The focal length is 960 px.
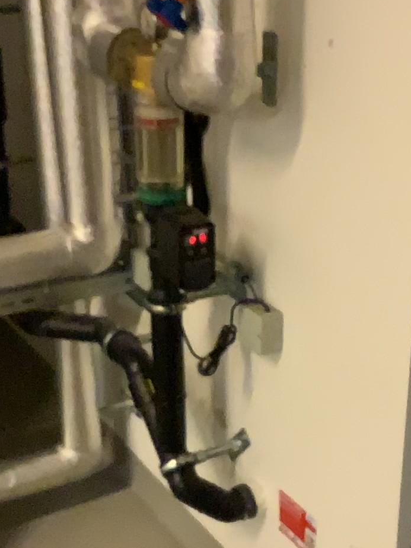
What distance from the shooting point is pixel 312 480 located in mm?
1763

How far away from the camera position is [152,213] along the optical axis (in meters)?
1.69

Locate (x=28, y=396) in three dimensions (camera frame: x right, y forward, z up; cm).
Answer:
(-57, 308, -39)

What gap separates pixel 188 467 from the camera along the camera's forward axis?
2.08 metres

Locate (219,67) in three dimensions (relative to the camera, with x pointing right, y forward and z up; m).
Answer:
(0.02, 1.45, 0.31)

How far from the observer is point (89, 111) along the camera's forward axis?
212 centimetres

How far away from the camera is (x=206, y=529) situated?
84.4 inches

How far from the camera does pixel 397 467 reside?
4.96 feet

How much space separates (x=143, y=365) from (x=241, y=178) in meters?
0.47

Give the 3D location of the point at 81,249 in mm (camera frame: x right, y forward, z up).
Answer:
(-275, 2137, 53)

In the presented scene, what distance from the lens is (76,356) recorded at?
248cm

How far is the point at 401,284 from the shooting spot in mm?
1422

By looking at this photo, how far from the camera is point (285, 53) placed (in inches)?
61.3
